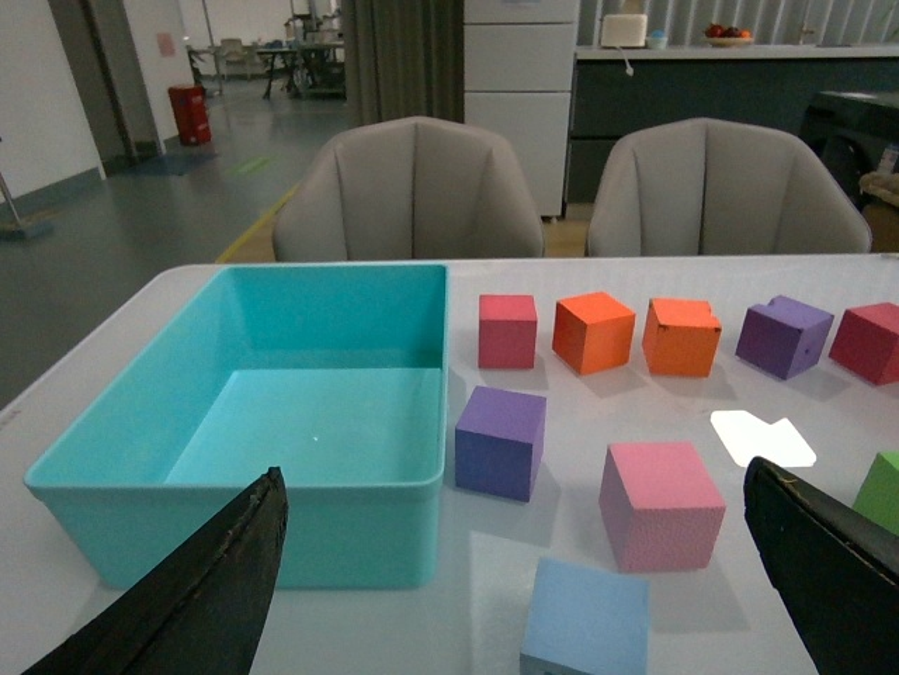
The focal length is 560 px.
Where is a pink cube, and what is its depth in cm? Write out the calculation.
Pixel: (660, 504)
Edges: (662, 442), (662, 571)
Size in pixels = 571 - 442 = 129 px
Real size ≈ 8.5 cm
Depth = focal length * real size / size in pixels = 560 * 8.5 / 129 = 36.9 cm
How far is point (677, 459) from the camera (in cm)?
37.7
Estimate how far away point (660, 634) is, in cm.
33.7
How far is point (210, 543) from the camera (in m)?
0.08
